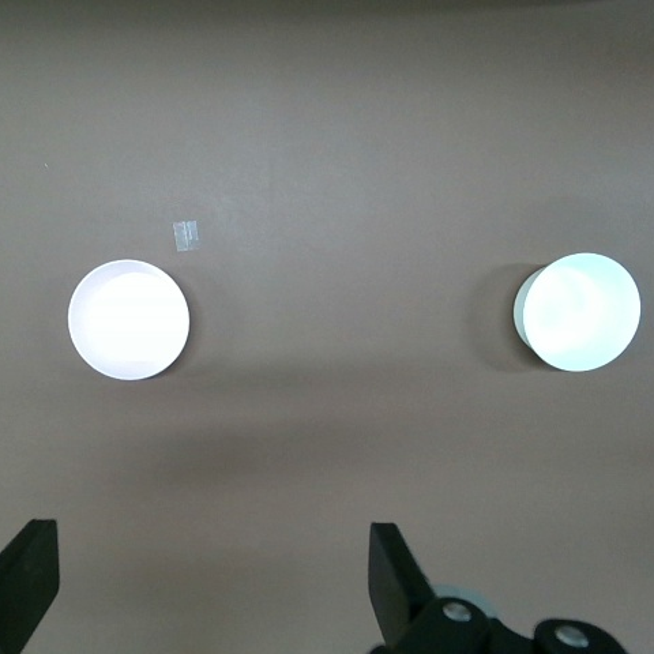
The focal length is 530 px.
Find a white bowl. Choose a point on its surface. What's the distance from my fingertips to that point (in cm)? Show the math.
Where the fingertips would meet: at (216, 532), depth ≈ 16.4 cm
White bowl: at (578, 311), depth ≈ 55.6 cm
Forward = object depth - fingertip depth = 55.6 - 16.4 = 39.2 cm
Right of the fingertips ≈ 35.9 cm
Down from the fingertips ≈ -8.5 cm
Straight-line distance = √(forward² + right² + down²) = √(39.2² + 35.9² + (-8.5)²) = 53.8 cm
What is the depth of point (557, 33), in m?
0.531
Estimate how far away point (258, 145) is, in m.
0.546
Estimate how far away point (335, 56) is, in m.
0.535
